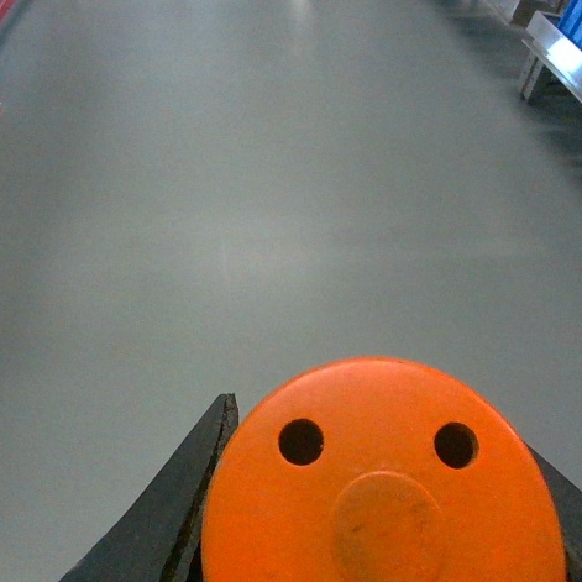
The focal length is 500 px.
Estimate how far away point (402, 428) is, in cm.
6.6
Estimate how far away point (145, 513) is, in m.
0.066
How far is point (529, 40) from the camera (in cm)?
183.8
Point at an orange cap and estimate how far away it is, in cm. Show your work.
Position in the image: (375, 473)
Edge pixels: (216, 473), (539, 473)
Size in pixels = 539 - 216 = 323 px
Real size ≈ 4.4 cm
Distance = focal length × real size / size in pixels = 500 × 4.4 / 323 = 6.8 cm
